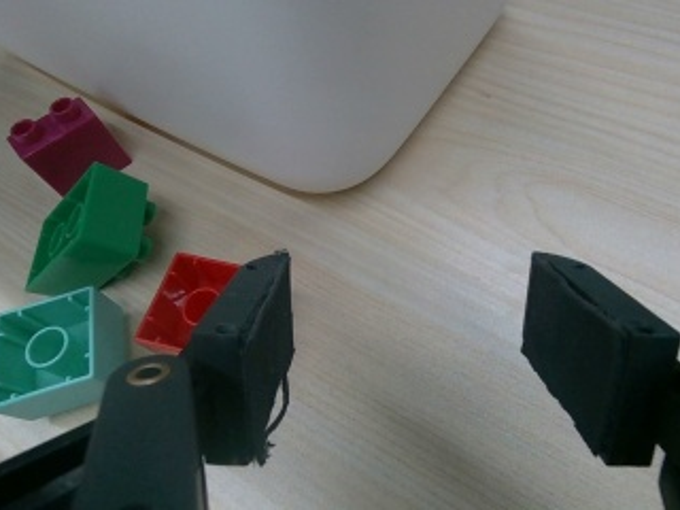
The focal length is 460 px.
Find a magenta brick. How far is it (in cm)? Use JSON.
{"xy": [60, 143], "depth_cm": 17.8}
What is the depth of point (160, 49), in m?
0.144
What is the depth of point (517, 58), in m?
0.221
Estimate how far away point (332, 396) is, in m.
0.150
